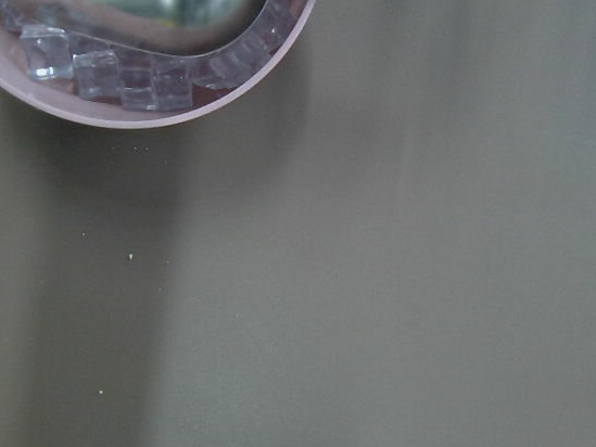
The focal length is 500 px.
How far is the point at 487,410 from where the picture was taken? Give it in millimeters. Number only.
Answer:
368
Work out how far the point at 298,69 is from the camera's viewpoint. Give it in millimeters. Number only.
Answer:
344
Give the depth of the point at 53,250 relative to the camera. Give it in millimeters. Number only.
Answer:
347
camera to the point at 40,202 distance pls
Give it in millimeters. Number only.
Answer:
344
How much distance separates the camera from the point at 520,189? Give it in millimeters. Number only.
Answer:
356
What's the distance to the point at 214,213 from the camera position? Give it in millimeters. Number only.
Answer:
349
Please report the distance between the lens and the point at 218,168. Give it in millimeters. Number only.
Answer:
347
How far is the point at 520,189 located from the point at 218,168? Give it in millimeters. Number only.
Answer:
214
